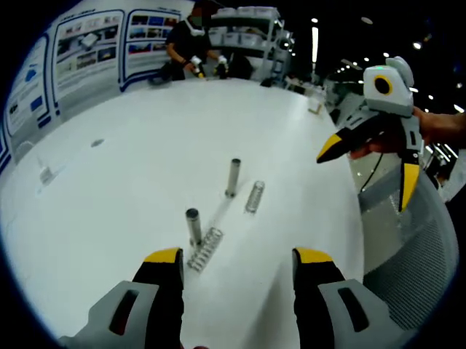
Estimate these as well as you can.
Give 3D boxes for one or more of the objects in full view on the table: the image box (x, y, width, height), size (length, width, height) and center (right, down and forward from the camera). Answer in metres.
silver metal cylinder: [186, 208, 16, 38], [0.012, 0.010, 0.058], [-0.036, 0.054, 0.135] m
silver metal cylinder: [225, 159, 16, 39], [0.013, 0.011, 0.056], [-0.001, 0.008, 0.196] m

